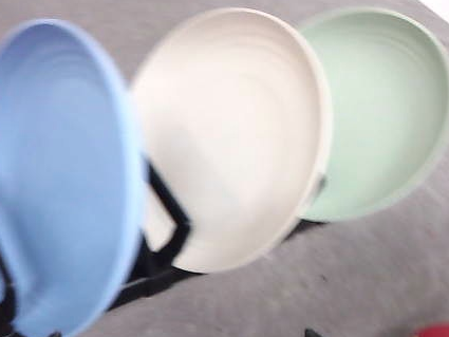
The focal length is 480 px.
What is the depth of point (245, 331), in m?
0.407
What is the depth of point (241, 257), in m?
0.363
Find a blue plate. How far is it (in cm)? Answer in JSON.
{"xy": [52, 162], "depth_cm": 34.2}
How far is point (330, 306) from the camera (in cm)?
44.3
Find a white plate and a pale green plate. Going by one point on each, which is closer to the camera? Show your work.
White plate: at (232, 101), depth ≈ 39.5 cm
Pale green plate: at (390, 73), depth ≈ 46.0 cm
Comparison: 39.5 < 46.0
Closer to the camera: white plate
